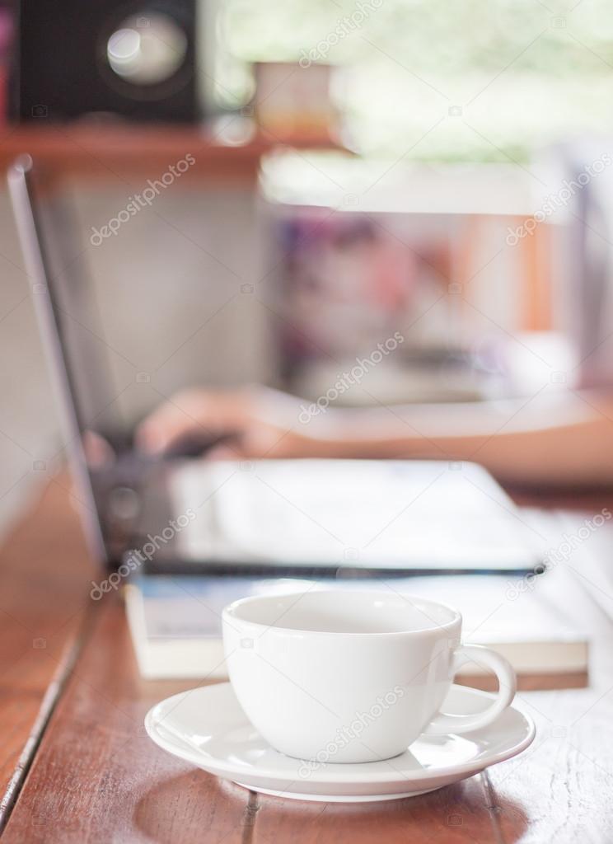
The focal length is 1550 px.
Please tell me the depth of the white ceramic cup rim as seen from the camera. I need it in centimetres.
I'd say 61 centimeters.
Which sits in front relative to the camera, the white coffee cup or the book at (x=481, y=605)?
The white coffee cup is the nearer one.
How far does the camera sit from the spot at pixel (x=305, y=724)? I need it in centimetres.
The depth is 56 centimeters.
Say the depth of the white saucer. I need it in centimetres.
I'd estimate 55 centimeters.
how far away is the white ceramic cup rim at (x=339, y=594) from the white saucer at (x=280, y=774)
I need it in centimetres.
The distance is about 9 centimeters.
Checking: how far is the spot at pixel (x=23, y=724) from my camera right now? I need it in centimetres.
About 64 centimeters from the camera.
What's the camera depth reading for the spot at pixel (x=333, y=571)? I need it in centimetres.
84 centimeters from the camera.
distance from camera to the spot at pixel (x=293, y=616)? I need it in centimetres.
Looks like 60 centimeters.
